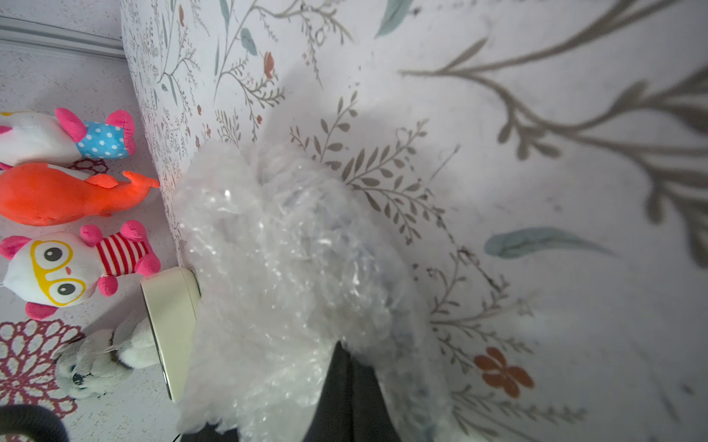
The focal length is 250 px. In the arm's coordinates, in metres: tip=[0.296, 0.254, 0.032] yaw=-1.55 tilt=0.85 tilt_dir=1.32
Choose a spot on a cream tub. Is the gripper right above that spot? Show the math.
Cream tub: pixel (172, 318)
Where the gripper would land: (386, 332)
Error right in the image ≈ -0.387 m
Error up in the image ≈ -0.177 m, after correcting for the viewing angle (in raw pixels, the point is above the landing spot)
Image right, in the arm's axes = (cos(yaw), sin(yaw)) = (cos(-1.55), sin(-1.55)) = (0.021, -1.000)
Image up, in the arm's axes = (-sin(yaw), cos(yaw)) = (1.000, 0.021)
Move = error right × image right + error up × image up = -0.387 × (0.021, -1.000) + (-0.177) × (1.000, 0.021) = (-0.185, 0.383) m
New position = tip + move = (0.296, 0.254) + (-0.185, 0.383) = (0.111, 0.637) m
Distance to move = √((-0.185)² + 0.383²) = 0.425 m
Lined up (within 0.02 m)? 0.425 ≥ 0.02, so no
